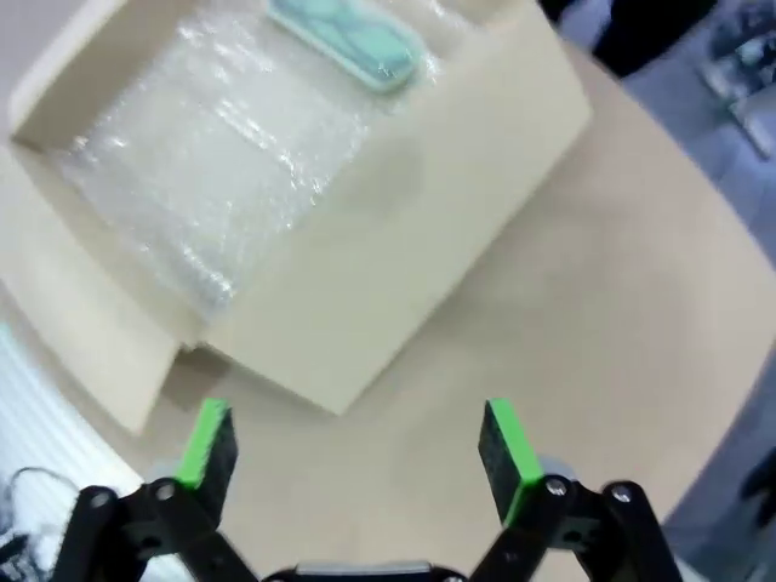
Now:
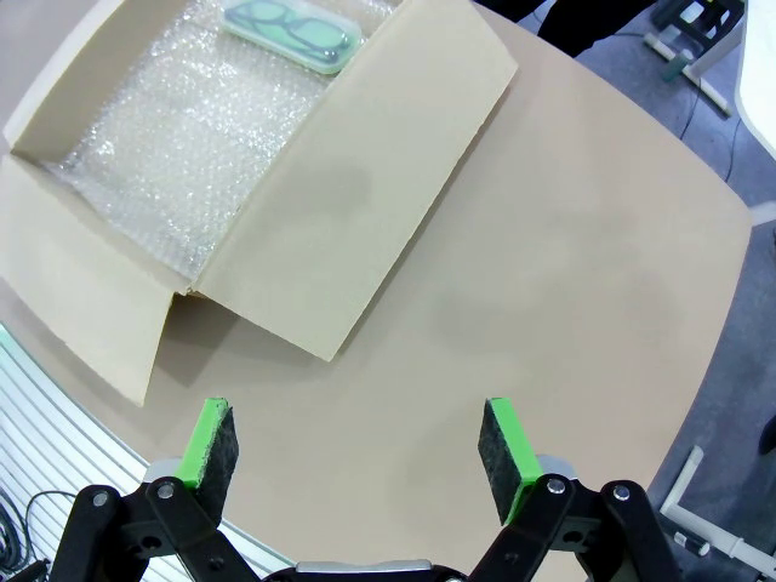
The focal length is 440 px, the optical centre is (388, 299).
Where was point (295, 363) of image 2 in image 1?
[305, 409]
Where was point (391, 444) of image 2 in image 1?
[393, 501]
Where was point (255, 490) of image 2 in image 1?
[249, 524]
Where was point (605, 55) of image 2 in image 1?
[655, 77]
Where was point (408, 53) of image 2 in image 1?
[480, 93]
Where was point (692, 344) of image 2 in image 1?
[705, 432]
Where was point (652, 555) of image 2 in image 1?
on the gripper
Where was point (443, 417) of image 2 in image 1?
[450, 482]
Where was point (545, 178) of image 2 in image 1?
[597, 245]
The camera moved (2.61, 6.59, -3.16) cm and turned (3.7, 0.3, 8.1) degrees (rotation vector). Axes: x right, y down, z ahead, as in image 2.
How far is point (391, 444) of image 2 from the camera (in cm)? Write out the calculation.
Same point in image 1: (393, 501)
Lens distortion: too large to triangulate
Depth by eye ~ 36.9 cm
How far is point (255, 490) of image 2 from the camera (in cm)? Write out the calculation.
Same point in image 1: (249, 524)
Lens distortion: too large to triangulate
Depth by eye ~ 36.3 cm
